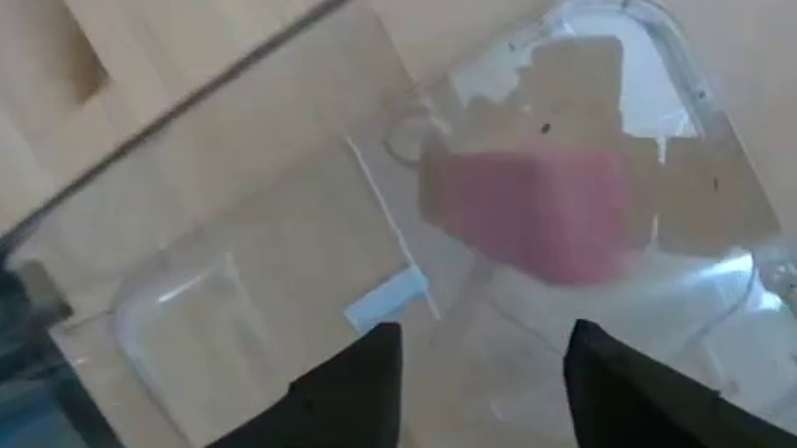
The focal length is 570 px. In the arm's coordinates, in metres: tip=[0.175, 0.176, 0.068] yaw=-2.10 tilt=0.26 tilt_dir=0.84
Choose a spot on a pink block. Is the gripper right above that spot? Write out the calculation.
Pink block: pixel (538, 208)
Where the gripper would land: (530, 234)
Offset right in the image ~ 0.002 m
Offset up in the image ~ 0.008 m
Image right, in the arm's axes = (cos(yaw), sin(yaw)) = (cos(-2.10), sin(-2.10)) = (-0.505, -0.863)
Image up, in the arm's axes = (-sin(yaw), cos(yaw)) = (0.863, -0.505)
Move = offset right * image right + offset up * image up = 0.002 * (-0.505, -0.863) + 0.008 * (0.863, -0.505) = (0.006, -0.006) m
New position = tip + move = (0.175, 0.176) + (0.006, -0.006) = (0.181, 0.170) m
Length of the move = sqrt(0.006**2 + (-0.006)**2) = 0.008 m
Lined up (within 0.02 m)? 0.008 < 0.02, so yes
